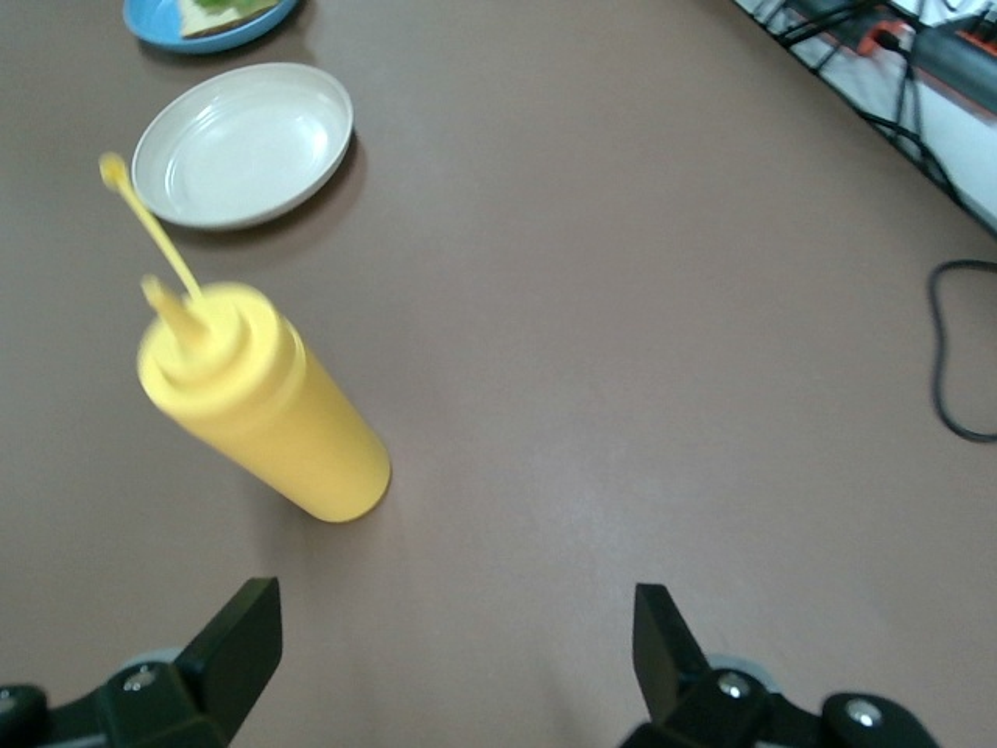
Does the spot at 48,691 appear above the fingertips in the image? no
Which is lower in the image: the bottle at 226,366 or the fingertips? the fingertips
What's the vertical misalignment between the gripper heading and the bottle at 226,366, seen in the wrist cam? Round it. up 0.05 metres
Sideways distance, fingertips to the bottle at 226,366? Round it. left 0.10 metres
